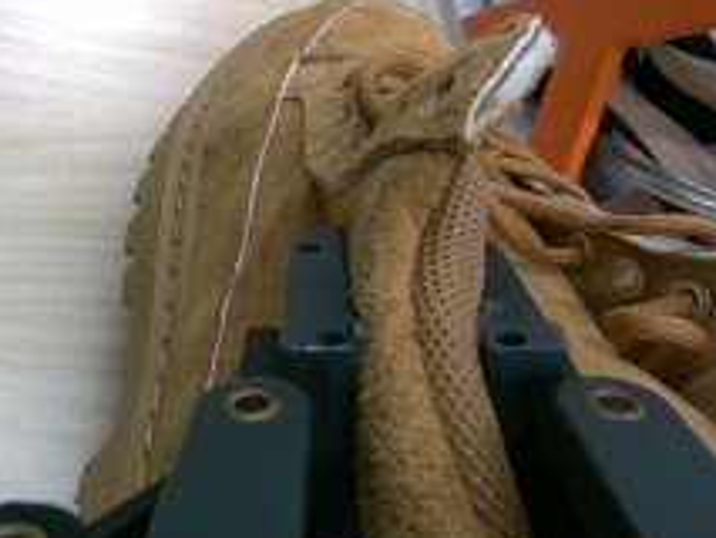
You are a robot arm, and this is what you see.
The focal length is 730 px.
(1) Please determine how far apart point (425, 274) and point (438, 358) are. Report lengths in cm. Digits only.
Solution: 1.2
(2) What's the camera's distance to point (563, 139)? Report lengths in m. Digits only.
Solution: 0.305
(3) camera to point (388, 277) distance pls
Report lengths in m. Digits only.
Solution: 0.091
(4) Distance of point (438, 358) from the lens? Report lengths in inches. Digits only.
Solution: 3.3
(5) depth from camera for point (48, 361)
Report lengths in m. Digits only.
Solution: 0.214
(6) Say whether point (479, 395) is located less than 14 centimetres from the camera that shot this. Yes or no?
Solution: Yes.
